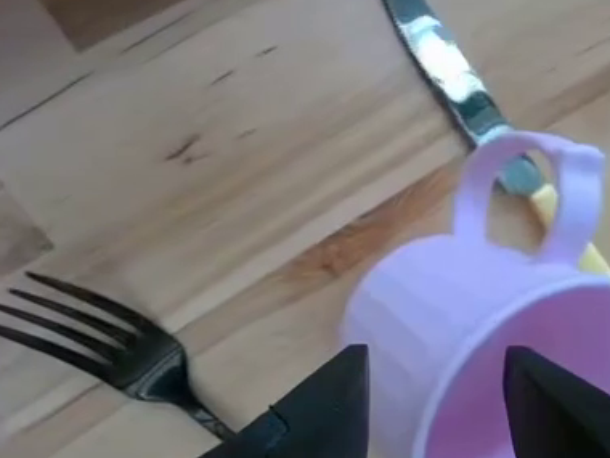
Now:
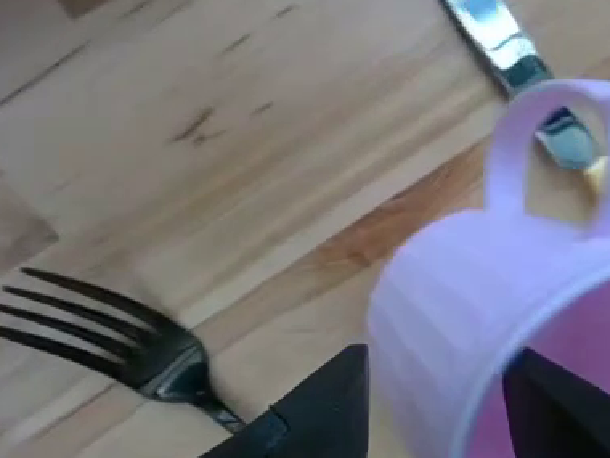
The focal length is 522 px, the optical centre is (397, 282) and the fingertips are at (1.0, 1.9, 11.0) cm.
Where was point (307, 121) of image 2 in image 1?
[285, 146]
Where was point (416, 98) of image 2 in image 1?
[383, 128]
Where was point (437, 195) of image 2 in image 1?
[401, 214]
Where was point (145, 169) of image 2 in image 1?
[136, 186]
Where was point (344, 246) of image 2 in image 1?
[316, 259]
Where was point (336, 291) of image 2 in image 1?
[308, 299]
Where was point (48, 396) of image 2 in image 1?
[36, 393]
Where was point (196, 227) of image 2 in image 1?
[181, 239]
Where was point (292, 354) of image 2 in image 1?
[268, 357]
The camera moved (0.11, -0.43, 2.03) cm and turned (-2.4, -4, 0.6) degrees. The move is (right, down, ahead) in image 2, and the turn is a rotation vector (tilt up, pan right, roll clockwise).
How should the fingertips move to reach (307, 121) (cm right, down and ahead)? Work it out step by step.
Same point in image 1: (285, 146)
Lens distortion: small
With the camera's turn undone = (285, 146) rotated by (2.4, 4, -0.6) degrees = (320, 125)
Shift in x = 320 − 307 = 13 px
Pixels from centre = 320 − 397 = -77 px
Depth = (focal length × move right − pixels from centre × move ahead) ÷ shift = (522 × 0.11 − (-77) × 2.03) ÷ 13 = (57.42 − (-156.31)) ÷ 13 = 213.73 ÷ 13 = 16.4 cm
Right of the camera = (x − centre x) × depth ÷ focal length = (307 − 397) × 16.4 ÷ 522 = -2.8 cm
Down from the camera = (y − centre y) × depth ÷ focal length = (121 − 282) × 16.4 ÷ 522 = -5.1 cm
From the fingertips = (right, down, depth) − fingertips = (-2.8, -5.1, 16.4) − (1.0, 1.9, 11.0) = (-3.8, -7.0, 5.4) cm
Would closing now pinch that exact spot? no
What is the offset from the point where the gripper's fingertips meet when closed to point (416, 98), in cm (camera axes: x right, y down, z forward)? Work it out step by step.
Same point in image 1: (383, 128)
Lens distortion: small
With the camera's turn undone = (383, 128) rotated by (2.4, 4, -0.6) degrees = (418, 104)
Shift in y = 104 − 98 = 6 px, too small to triangulate
Depth ≈ 16.9 cm
Right of the camera = (x − centre x) × depth ÷ focal length = (416 − 397) × 16.9 ÷ 522 = 0.6 cm
Down from the camera = (y − centre y) × depth ÷ focal length = (98 − 282) × 16.9 ÷ 522 = -6.0 cm
From the fingertips = (right, down, depth) − fingertips = (0.6, -6.0, 16.9) − (1.0, 1.9, 11.0) = (-0.4, -7.9, 5.9) cm
Would closing now pinch that exact spot? no
